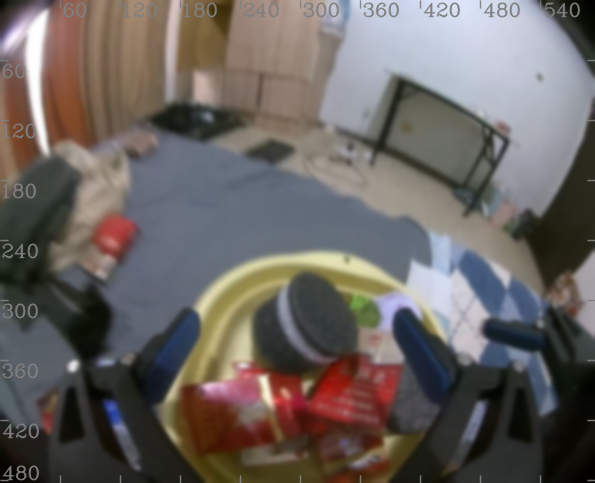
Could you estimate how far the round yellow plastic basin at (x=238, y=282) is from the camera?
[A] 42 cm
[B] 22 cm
[B] 22 cm
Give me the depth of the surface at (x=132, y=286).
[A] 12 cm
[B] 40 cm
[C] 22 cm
[C] 22 cm
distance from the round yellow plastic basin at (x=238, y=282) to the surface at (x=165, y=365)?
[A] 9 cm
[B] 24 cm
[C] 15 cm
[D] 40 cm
[C] 15 cm
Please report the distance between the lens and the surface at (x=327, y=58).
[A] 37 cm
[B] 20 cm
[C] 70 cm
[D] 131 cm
[D] 131 cm
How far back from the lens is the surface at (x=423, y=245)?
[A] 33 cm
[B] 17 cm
[A] 33 cm
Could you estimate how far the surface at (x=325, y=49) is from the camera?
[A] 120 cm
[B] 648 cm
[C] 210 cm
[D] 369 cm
[A] 120 cm
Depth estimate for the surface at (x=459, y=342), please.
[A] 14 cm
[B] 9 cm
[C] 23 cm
[C] 23 cm
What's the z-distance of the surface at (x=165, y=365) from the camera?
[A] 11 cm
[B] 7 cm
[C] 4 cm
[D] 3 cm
[B] 7 cm
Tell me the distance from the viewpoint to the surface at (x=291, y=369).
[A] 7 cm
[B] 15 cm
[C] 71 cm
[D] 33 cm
[B] 15 cm
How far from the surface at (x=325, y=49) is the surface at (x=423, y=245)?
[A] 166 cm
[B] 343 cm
[A] 166 cm
